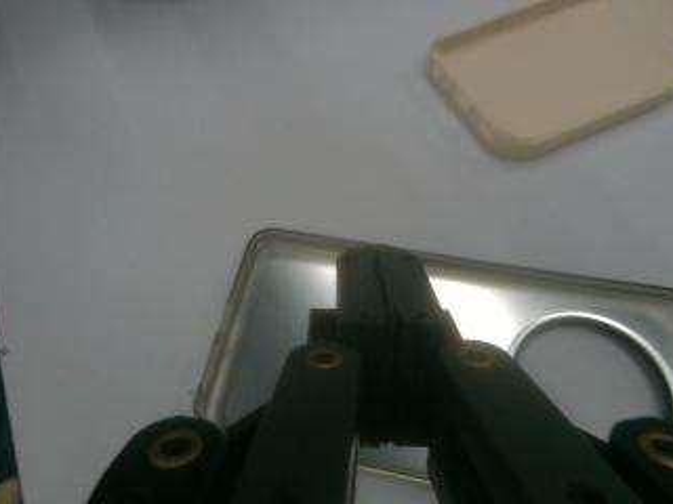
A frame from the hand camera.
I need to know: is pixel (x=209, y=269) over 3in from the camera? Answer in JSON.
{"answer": true}
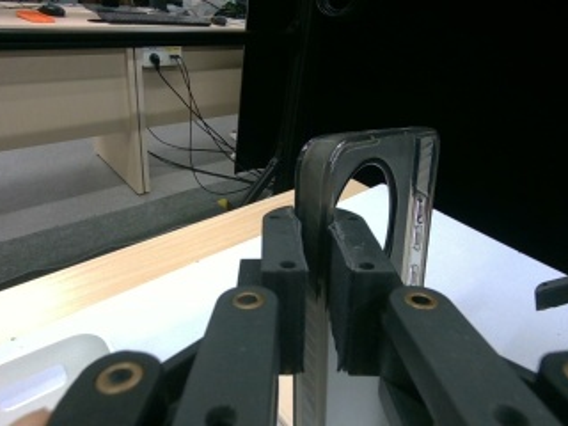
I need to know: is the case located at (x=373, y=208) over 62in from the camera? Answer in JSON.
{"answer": false}
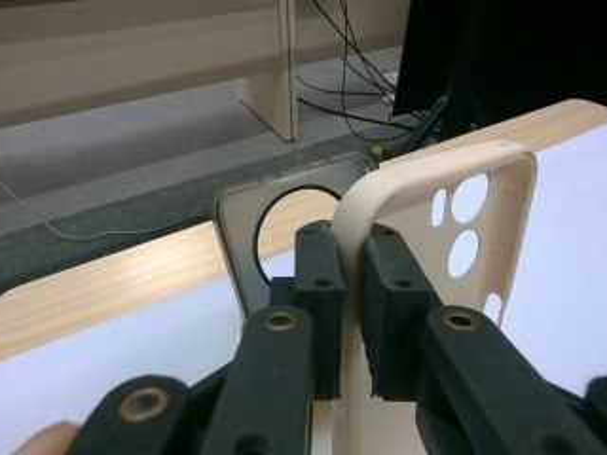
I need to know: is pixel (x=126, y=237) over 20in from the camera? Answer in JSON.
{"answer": true}
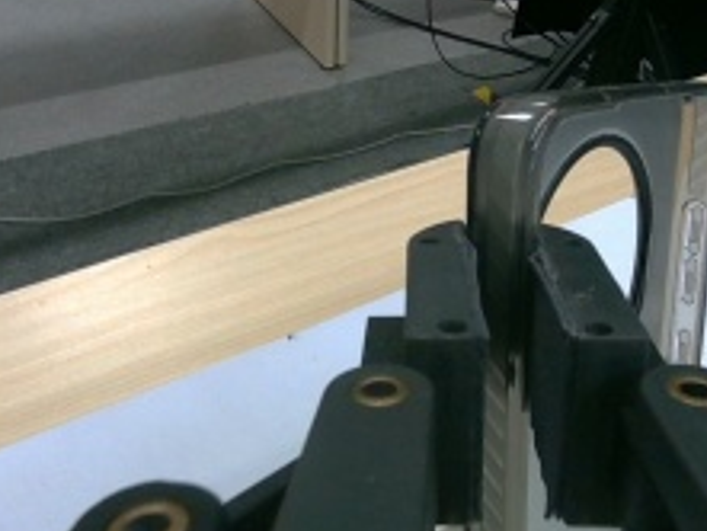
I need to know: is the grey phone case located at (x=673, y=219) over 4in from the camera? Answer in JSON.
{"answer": true}
